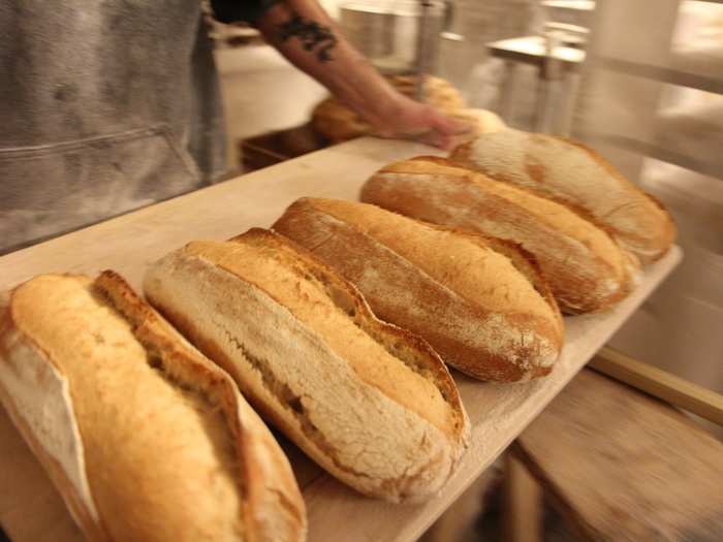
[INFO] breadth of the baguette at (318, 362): 11 centimetres
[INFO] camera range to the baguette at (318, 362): 71 centimetres
